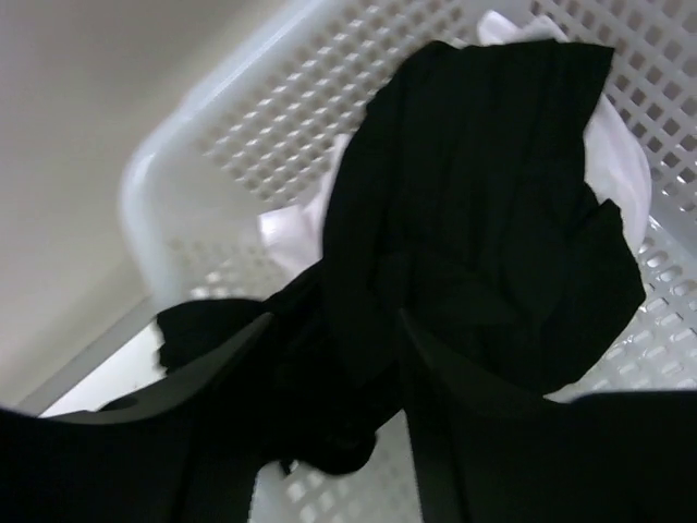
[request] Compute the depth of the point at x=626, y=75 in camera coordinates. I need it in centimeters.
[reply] 19.7 cm.
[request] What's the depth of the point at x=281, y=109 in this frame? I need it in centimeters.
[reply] 22.8 cm.
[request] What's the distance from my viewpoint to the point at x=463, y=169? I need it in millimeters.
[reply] 202 mm.
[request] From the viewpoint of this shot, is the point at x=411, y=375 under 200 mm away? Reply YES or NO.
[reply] YES.
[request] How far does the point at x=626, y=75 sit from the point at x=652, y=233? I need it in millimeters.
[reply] 81 mm.
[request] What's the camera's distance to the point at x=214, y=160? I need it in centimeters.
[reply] 23.3 cm.
